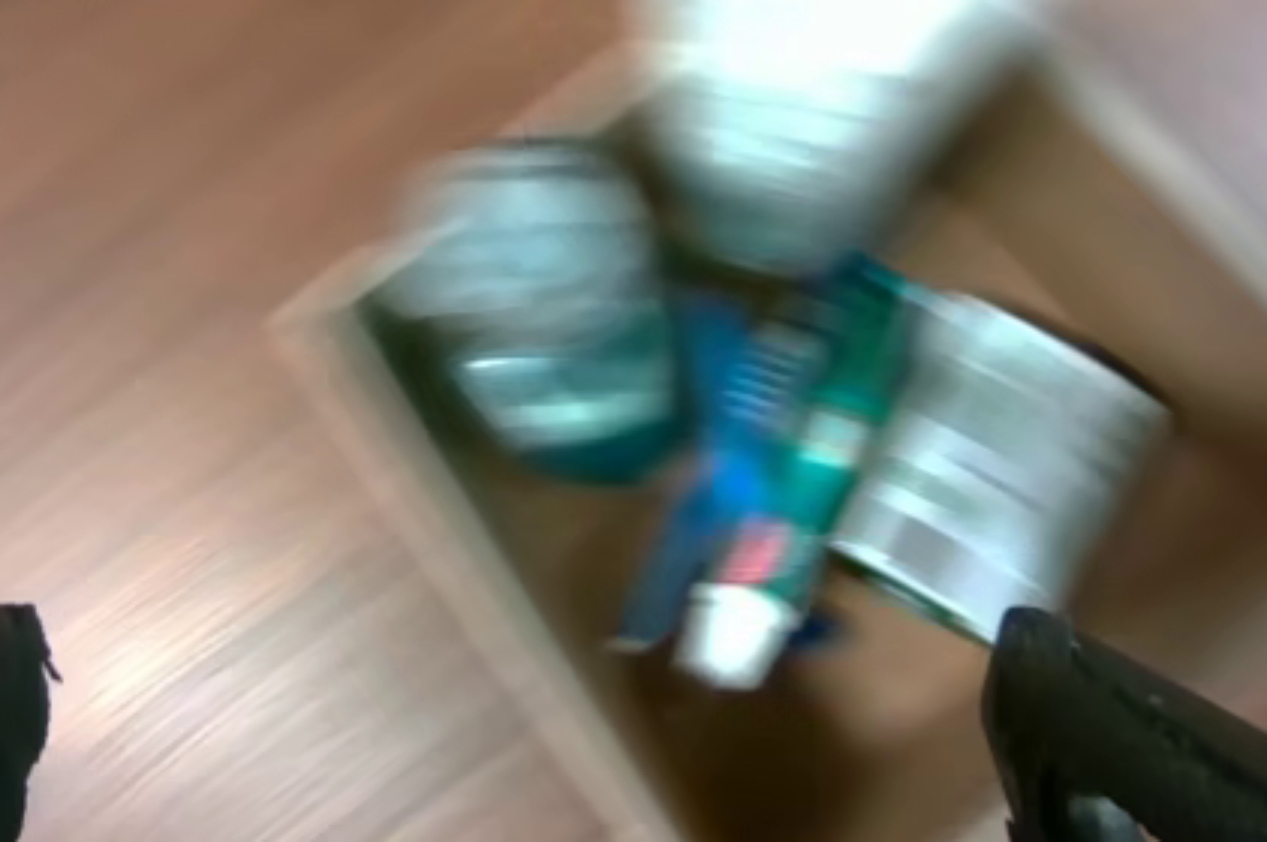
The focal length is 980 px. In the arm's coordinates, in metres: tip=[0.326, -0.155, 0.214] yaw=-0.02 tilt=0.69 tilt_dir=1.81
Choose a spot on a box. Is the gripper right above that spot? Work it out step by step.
Box: at (832, 759)
Where the gripper would land: (659, 559)
Offset right in the image ≈ 0.050 m
Offset up in the image ≈ -0.058 m
Image right, in the arm's axes = (cos(yaw), sin(yaw)) = (cos(-0.02), sin(-0.02)) = (1.000, -0.020)
Image up, in the arm's axes = (-sin(yaw), cos(yaw)) = (0.020, 1.000)
Move = offset right · image right + offset up · image up = 0.050 · (1.000, -0.020) + (-0.058) · (0.020, 1.000) = (0.049, -0.059) m
Goal = tip + move = (0.326, -0.155) + (0.049, -0.059) = (0.375, -0.214) m
Length of the move = √(0.049² + (-0.059)²) = 0.077 m
Lined up (within 0.02 m)? 0.077 ≥ 0.02, so no
